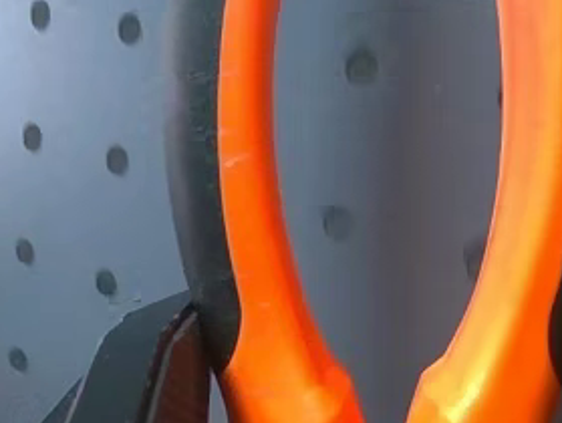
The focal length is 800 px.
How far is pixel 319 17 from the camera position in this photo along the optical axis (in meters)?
0.12

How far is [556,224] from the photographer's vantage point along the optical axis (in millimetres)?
83

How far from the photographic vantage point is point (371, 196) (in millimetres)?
121

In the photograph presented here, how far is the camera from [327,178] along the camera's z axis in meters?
0.12

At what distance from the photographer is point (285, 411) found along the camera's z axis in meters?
0.08

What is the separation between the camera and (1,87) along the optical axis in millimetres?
165

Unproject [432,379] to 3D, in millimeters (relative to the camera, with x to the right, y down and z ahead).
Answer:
(17, 18, 85)

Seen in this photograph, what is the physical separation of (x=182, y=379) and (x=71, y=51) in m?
0.09

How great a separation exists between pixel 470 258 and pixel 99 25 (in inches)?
3.20

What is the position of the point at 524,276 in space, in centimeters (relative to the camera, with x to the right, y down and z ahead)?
(2.6, 0.7, 8.2)

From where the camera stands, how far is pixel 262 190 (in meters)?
0.09

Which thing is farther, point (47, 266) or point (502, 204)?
point (47, 266)

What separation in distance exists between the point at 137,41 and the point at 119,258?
0.131 feet

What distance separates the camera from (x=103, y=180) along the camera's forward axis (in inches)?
5.91

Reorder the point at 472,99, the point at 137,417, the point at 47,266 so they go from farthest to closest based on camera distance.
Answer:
the point at 47,266
the point at 472,99
the point at 137,417

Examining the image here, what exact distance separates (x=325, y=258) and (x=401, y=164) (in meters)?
0.02

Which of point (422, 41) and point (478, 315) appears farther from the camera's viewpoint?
point (422, 41)

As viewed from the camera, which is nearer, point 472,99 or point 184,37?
point 184,37

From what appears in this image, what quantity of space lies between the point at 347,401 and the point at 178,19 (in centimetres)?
4.5

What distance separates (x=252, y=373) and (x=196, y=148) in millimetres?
25

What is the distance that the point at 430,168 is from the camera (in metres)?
0.12

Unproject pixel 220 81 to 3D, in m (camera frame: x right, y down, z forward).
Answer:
(-0.006, -0.013, 0.083)

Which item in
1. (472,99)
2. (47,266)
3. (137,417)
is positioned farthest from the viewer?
(47,266)
